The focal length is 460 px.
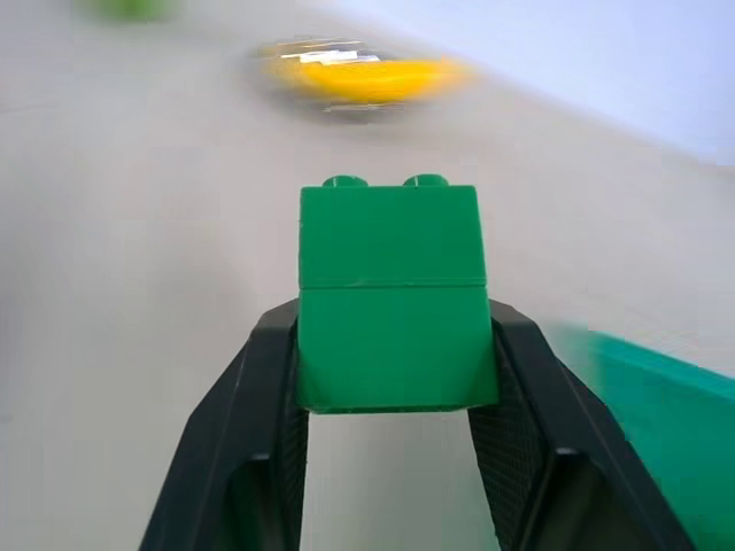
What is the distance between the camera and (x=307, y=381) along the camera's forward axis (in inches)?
2.85

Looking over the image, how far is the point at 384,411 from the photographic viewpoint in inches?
2.92

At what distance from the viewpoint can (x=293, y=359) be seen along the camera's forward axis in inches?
2.87

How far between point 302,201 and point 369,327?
2.7 cm

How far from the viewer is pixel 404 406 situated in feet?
0.238

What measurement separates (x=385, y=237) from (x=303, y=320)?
0.020 metres

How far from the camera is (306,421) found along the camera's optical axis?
0.079m

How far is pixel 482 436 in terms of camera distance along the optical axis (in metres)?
0.078

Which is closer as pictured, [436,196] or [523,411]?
[523,411]

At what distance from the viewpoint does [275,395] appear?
2.47 inches

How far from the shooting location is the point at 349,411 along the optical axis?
7.3 cm

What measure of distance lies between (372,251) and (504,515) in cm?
4.7

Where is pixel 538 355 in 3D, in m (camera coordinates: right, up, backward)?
(0.027, -0.012, -0.070)

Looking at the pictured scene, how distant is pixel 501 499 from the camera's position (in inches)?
2.74

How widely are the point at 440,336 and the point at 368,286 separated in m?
0.015

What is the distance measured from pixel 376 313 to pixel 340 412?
17 millimetres

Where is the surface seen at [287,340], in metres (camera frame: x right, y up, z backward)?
(-0.012, -0.011, -0.075)

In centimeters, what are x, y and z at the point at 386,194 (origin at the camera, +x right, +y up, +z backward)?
(0.5, 1.5, -8.3)
